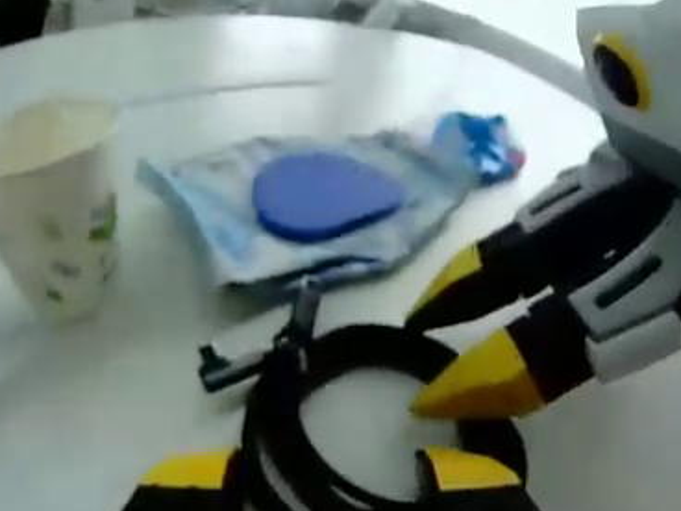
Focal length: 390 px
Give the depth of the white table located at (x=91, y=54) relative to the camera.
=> Roughly 18.2 in
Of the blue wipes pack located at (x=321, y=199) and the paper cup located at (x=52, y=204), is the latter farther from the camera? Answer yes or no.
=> No
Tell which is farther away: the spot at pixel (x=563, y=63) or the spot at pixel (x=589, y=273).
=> The spot at pixel (x=563, y=63)
